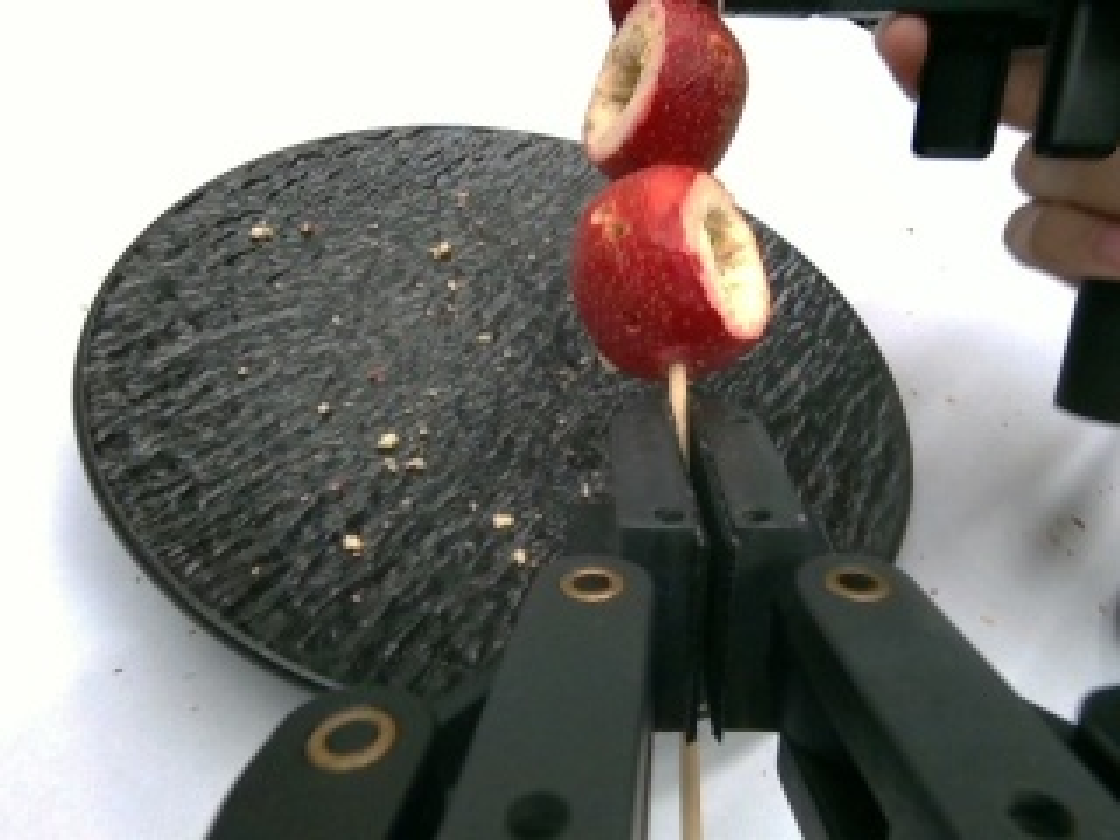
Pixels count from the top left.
I'm curious how wide the red hollowed fruit at pixel [670, 292] is.
Answer:
0.024 m
Next: the thin wooden skewer at pixel [680, 428] or the dark round plate at pixel [299, 334], which is closer to the camera?
Answer:
the thin wooden skewer
